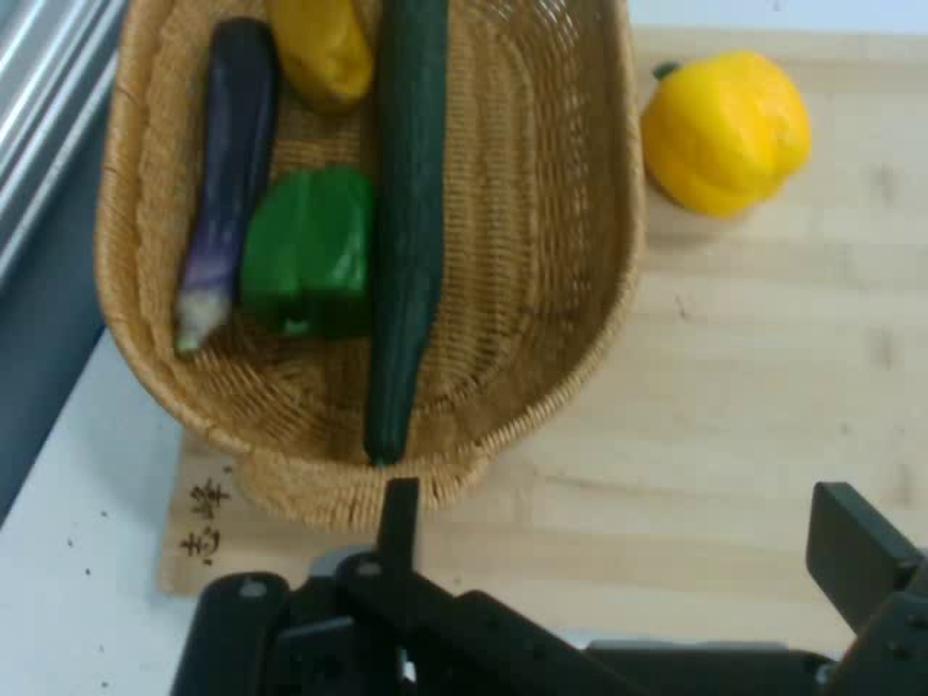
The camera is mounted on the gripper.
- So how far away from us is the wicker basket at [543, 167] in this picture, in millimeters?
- That's 499 millimeters.
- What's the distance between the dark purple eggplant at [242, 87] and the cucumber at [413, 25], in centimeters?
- It comes to 9.9 centimeters.
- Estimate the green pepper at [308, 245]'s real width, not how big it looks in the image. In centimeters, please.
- I'd put it at 6.3 centimeters.
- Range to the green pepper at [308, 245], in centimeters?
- The green pepper at [308, 245] sits about 43.1 centimeters away.
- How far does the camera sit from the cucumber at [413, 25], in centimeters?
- Close to 48.2 centimeters.
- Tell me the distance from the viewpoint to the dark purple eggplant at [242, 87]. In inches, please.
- I'd estimate 19.0 inches.
